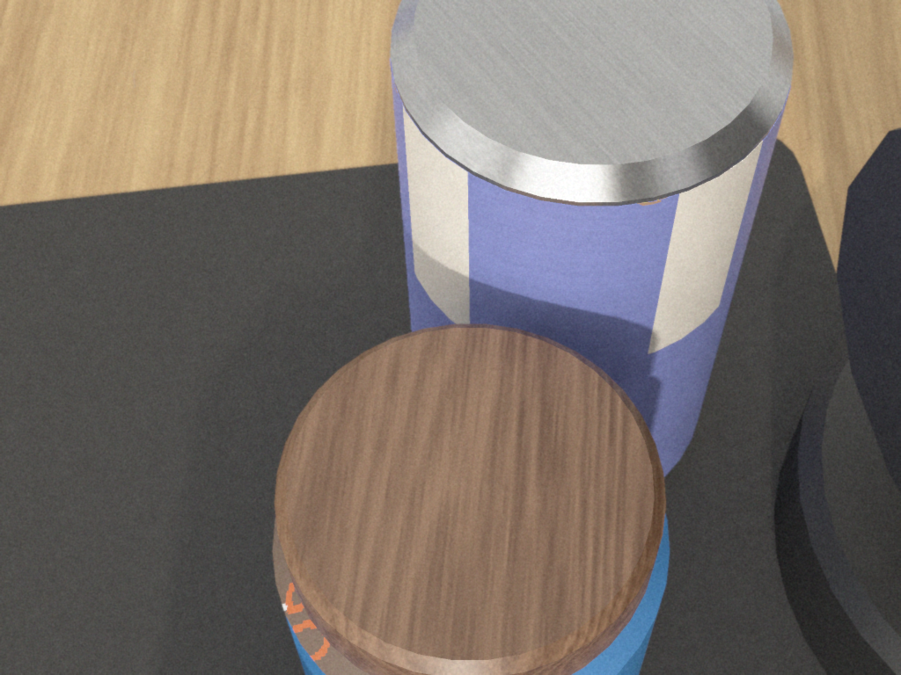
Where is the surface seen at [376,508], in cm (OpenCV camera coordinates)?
(-1.1, 2.6, 20.9)

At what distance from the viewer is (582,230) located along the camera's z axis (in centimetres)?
21.6

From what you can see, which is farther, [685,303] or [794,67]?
[794,67]

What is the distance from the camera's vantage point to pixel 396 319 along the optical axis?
1.113 ft

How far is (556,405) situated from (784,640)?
10.8 centimetres

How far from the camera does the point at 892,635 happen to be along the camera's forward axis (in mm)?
259

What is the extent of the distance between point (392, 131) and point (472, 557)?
0.624 feet

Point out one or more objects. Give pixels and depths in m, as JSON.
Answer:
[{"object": "can", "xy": [589, 176], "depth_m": 0.209}]

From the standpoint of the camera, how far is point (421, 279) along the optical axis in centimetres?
25.9

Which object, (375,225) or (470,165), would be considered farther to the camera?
(375,225)

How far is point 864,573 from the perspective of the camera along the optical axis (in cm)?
26.5

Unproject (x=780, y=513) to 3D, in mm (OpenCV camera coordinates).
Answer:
(71, 38, 299)

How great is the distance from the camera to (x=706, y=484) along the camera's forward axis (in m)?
0.314

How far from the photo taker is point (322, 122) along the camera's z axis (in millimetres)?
374

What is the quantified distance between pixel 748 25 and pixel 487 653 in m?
0.108

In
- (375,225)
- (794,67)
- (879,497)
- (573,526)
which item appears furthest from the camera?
(794,67)

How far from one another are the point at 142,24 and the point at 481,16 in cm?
19.7

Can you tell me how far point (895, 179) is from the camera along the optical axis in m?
0.217
